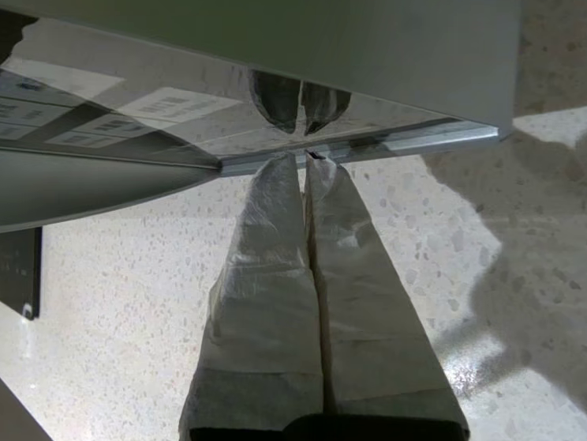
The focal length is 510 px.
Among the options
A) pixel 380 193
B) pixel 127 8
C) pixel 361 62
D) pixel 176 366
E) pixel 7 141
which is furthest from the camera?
pixel 176 366

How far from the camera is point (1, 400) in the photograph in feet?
3.70

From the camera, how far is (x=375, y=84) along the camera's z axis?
76 mm

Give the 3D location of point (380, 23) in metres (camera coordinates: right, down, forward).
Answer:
(0.013, -0.029, 0.075)

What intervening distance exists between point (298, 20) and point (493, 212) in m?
0.09

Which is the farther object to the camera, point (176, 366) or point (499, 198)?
point (176, 366)

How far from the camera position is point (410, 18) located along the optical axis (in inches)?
3.12

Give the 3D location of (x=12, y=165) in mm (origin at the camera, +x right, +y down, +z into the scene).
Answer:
(-75, -15, 127)

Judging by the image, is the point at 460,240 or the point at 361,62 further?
the point at 460,240

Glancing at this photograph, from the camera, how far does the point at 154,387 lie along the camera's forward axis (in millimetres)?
275

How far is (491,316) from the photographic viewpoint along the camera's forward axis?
0.14 metres

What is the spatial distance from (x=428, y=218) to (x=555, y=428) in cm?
6.0

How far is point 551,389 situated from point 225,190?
145mm

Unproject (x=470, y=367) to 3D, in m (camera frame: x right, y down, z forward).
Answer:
(0.047, 0.039, 0.142)

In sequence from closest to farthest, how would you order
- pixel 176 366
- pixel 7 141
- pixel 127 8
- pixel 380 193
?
1. pixel 127 8
2. pixel 7 141
3. pixel 380 193
4. pixel 176 366

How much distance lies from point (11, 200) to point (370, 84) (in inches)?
4.04

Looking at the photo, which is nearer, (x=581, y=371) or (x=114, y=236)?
(x=581, y=371)

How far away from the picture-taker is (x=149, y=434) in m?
0.28

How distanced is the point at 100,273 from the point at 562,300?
288 mm

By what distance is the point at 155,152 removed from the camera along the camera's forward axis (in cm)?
13.3

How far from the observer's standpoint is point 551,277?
12.7cm

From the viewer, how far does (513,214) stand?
133 mm

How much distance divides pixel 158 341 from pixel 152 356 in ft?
0.04
